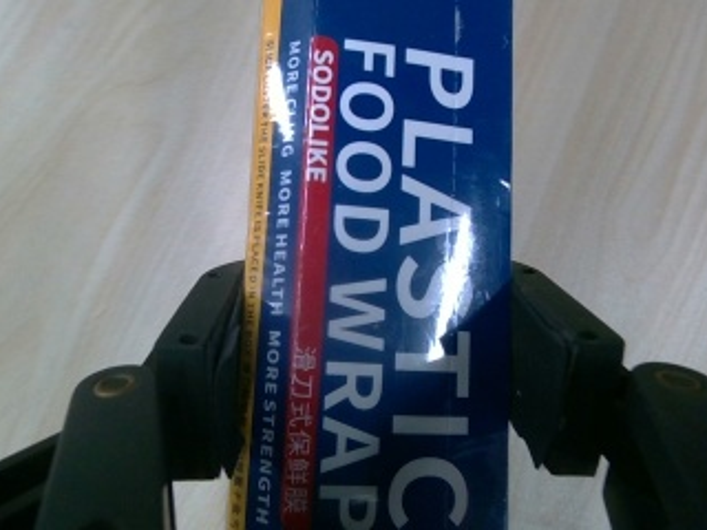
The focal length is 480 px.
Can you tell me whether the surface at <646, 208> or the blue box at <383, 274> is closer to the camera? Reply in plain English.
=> The blue box at <383, 274> is in front.
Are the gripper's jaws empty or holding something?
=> Holding something
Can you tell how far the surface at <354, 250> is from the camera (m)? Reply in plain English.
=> 0.083 m.
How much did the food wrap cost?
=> I can't tell its price from the photo.
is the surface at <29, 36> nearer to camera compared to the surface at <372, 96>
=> No
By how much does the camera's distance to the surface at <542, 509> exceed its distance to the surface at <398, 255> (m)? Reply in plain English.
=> Close to 0.064 m.
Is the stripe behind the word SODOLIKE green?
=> No, the stripe behind SODOLIKE is red.
